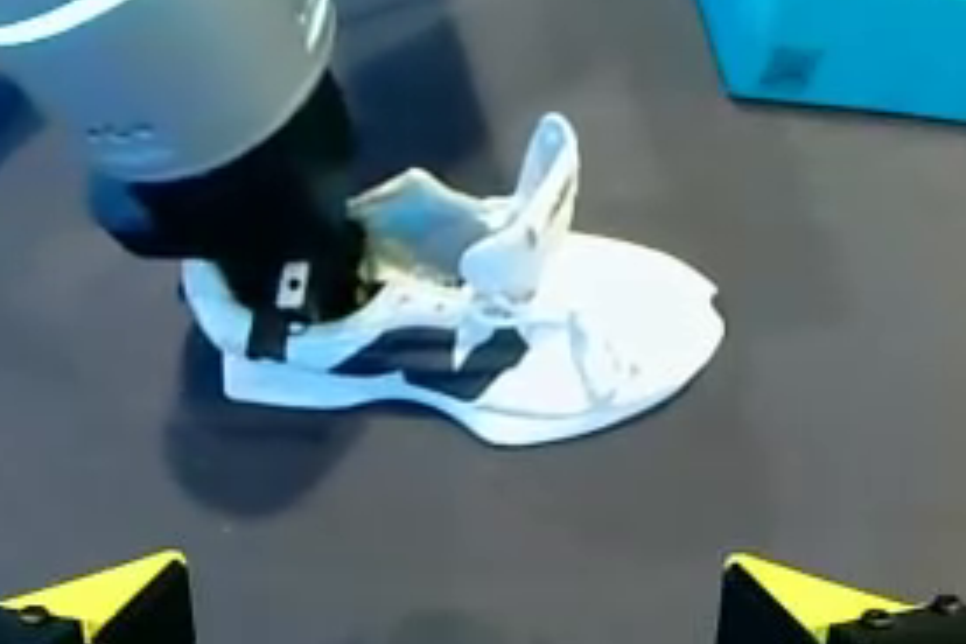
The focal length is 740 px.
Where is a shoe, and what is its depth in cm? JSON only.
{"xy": [530, 330], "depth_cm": 36.4}
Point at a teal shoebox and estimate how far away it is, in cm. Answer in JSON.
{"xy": [957, 43], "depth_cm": 44.7}
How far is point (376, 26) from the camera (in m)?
0.556
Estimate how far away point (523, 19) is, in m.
0.561
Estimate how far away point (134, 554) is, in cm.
37.1
